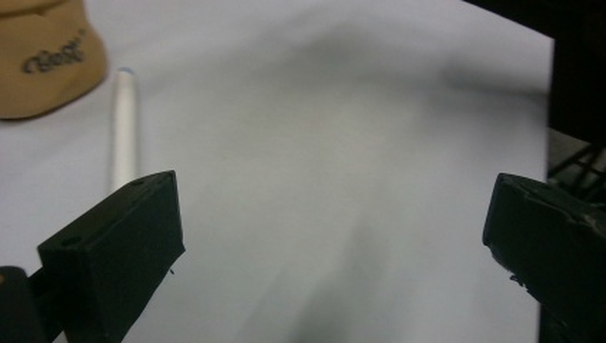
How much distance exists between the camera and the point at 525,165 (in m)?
0.237

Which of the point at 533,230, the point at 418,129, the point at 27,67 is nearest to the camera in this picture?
the point at 533,230

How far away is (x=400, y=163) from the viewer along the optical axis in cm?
21.4

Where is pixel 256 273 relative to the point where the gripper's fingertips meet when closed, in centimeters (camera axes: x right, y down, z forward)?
(-3.2, 4.1, 3.5)

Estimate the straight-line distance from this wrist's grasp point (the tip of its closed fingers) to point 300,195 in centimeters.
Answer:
7.0

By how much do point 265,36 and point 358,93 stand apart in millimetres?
107

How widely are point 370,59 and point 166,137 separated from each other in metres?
0.202

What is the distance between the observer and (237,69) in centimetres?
24.9

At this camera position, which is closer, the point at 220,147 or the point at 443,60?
the point at 220,147

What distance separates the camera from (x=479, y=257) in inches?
6.95

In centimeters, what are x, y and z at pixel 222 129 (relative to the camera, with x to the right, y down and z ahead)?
(-5.3, -2.8, 20.5)

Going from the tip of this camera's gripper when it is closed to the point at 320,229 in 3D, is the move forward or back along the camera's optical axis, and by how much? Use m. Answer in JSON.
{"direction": "forward", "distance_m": 0.057}

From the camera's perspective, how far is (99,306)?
61 mm

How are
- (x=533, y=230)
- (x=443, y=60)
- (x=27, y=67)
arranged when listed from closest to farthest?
(x=533, y=230), (x=27, y=67), (x=443, y=60)

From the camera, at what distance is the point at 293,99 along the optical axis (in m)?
0.237

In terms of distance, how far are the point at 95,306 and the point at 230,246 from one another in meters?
0.095

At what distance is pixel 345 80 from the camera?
0.265m

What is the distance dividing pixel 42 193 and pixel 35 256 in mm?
36

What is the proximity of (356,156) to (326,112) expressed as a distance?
0.046 meters

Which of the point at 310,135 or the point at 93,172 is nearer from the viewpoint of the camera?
the point at 93,172

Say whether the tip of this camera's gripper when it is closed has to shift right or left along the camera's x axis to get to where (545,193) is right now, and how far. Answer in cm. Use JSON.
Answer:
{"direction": "right", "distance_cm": 4.7}

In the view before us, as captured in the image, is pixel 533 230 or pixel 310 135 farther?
pixel 310 135

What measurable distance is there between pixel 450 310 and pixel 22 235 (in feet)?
0.678

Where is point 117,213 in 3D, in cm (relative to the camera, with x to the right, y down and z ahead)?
(-4.1, 0.9, 6.8)

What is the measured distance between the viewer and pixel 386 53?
31.0 centimetres

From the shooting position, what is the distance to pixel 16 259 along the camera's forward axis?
0.130 meters

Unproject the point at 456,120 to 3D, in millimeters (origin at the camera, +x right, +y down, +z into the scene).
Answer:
(128, -43, 258)
